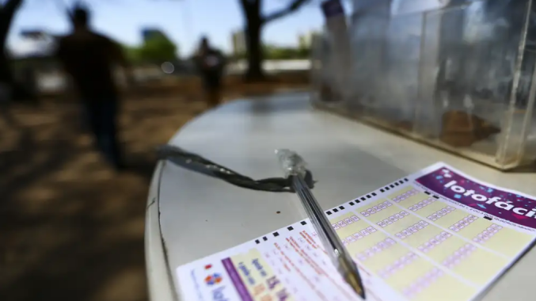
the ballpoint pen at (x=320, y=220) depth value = 0.239 m
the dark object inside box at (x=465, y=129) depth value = 0.368 m
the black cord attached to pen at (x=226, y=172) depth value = 0.319 m
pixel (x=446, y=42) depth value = 0.384 m
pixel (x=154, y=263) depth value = 0.213 m
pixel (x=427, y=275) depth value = 0.202 m
